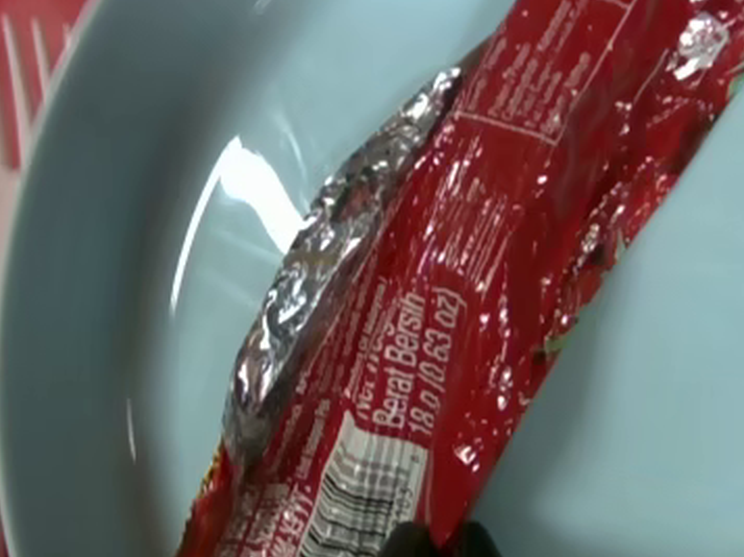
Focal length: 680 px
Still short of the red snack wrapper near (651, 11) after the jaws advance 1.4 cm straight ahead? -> Yes.
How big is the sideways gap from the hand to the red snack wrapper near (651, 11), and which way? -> Right: 2.8 cm.
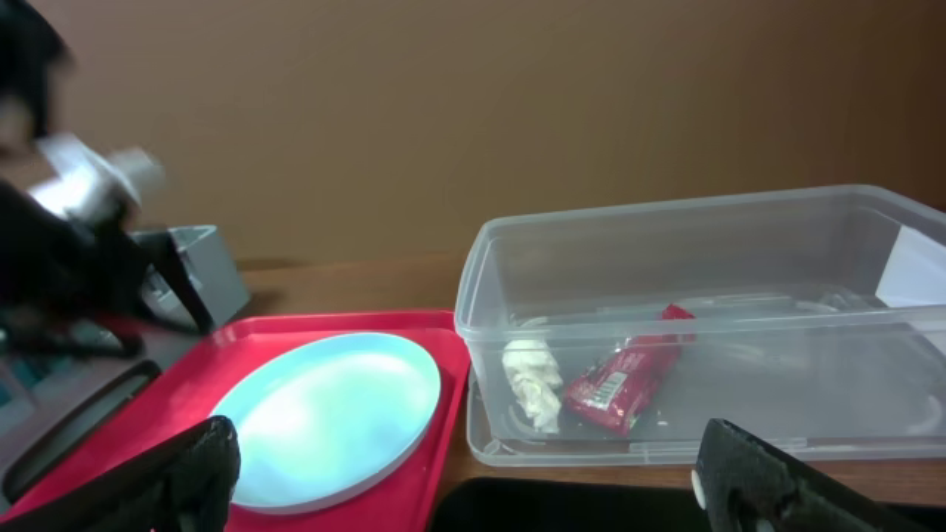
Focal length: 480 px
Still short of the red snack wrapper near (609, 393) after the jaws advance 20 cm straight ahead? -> No.
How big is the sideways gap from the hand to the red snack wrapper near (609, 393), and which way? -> Right: 8.4 cm.
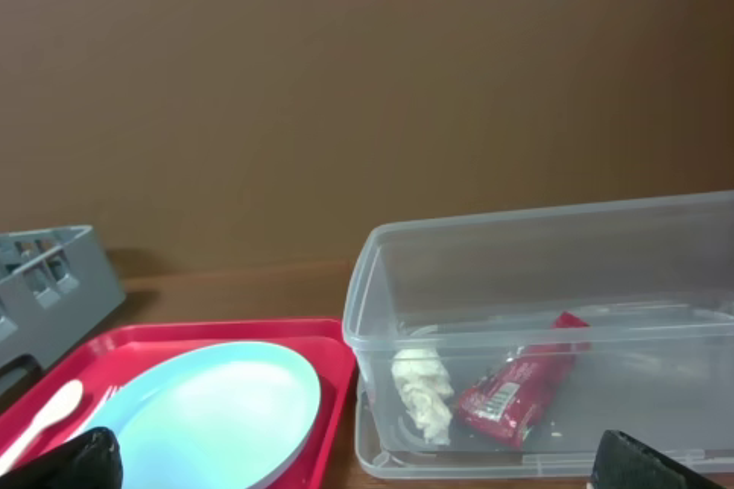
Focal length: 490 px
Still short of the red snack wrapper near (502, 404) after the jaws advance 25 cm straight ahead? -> No.
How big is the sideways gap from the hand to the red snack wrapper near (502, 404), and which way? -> Right: 8.3 cm.
